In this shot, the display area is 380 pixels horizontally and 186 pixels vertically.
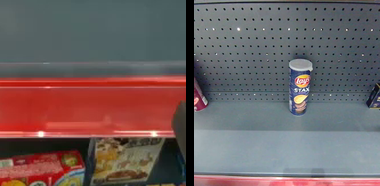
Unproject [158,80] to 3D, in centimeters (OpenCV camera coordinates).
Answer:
(3.8, -0.7, 25.1)

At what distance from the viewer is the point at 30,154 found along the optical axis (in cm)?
59.4

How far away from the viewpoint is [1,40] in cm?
24.8

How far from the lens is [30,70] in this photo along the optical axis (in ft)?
0.76

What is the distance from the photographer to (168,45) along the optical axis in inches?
10.78

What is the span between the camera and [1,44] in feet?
0.81

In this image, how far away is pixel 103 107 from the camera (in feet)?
0.81

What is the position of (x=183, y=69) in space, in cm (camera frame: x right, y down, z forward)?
(5.4, -1.4, 25.9)

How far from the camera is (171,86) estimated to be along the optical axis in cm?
25.3

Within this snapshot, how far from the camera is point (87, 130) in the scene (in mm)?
249

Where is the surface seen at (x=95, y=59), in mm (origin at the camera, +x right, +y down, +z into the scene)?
(0, -21, 249)

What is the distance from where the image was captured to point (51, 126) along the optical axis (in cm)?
24.3
